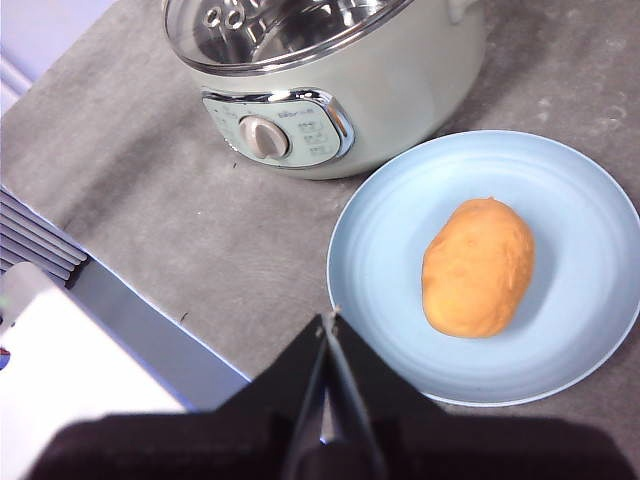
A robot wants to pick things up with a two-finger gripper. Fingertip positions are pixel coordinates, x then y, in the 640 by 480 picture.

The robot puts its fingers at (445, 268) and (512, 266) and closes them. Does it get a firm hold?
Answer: No

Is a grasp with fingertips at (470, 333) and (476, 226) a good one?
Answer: No

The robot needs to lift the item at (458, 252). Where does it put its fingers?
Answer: [[419, 247], [543, 303]]

